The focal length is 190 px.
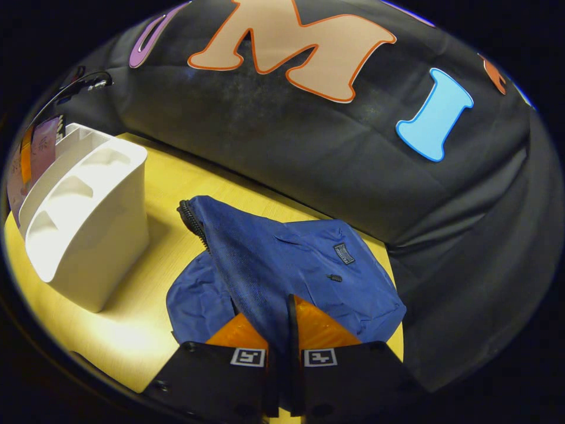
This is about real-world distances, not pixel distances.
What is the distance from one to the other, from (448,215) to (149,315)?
30.85 inches

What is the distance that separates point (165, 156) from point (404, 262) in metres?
0.946

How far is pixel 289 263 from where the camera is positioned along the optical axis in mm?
294

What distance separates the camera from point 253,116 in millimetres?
375

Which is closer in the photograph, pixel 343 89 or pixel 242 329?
pixel 242 329

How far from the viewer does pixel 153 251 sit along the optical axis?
10.75 inches

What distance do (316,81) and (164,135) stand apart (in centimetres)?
44.2

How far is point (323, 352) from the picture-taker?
61 millimetres

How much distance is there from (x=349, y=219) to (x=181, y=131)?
1.867ft

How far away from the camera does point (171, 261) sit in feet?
0.904

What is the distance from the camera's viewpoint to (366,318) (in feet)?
0.736

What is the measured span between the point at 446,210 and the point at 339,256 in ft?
1.416

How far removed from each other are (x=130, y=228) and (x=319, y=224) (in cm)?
35.0

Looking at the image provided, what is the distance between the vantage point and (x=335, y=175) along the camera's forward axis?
454mm

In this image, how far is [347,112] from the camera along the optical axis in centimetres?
33.6

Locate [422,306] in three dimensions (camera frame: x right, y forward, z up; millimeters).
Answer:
(598, 536, -452)

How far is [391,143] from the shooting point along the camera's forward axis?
0.359m

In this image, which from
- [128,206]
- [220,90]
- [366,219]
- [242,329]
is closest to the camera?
[242,329]

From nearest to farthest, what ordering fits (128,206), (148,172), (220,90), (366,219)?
1. (128,206)
2. (220,90)
3. (148,172)
4. (366,219)

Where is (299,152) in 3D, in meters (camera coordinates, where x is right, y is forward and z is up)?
(0.039, 0.429, 0.160)

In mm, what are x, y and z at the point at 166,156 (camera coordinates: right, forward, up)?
(-366, 489, 199)

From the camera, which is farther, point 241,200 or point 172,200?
point 241,200

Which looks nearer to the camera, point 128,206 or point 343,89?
point 128,206
